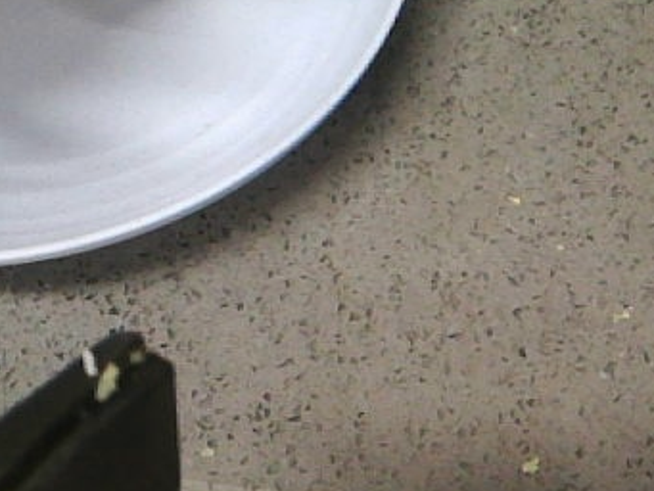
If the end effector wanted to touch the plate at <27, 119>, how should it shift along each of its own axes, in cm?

12.5 to the left, then 2.1 down, then 15.9 forward

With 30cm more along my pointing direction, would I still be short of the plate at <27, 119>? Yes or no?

no

